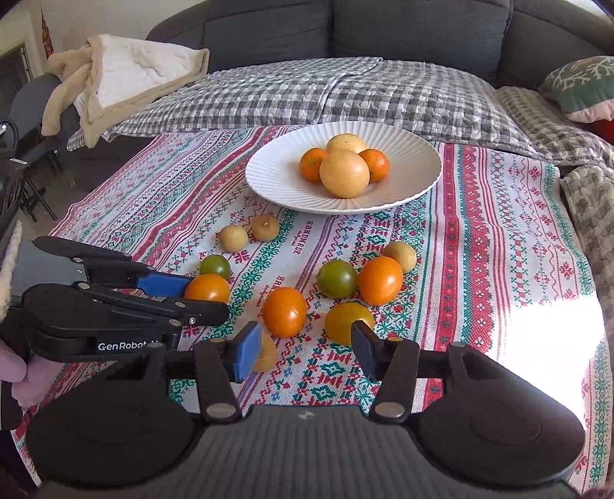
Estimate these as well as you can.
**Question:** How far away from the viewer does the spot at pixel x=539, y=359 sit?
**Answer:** The spot at pixel x=539, y=359 is at a depth of 0.144 meters.

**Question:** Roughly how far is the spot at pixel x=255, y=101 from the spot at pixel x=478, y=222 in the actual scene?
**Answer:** Straight-line distance, the spot at pixel x=255, y=101 to the spot at pixel x=478, y=222: 0.443 meters.

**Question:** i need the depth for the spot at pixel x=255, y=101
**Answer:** The spot at pixel x=255, y=101 appears at a camera distance of 0.478 meters.

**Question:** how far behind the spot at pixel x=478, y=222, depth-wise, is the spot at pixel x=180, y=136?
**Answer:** The difference in camera distance, the spot at pixel x=180, y=136 minus the spot at pixel x=478, y=222, is 0.309 meters.

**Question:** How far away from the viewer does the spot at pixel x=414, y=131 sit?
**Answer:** From the viewpoint of this photo, the spot at pixel x=414, y=131 is 0.374 meters away.

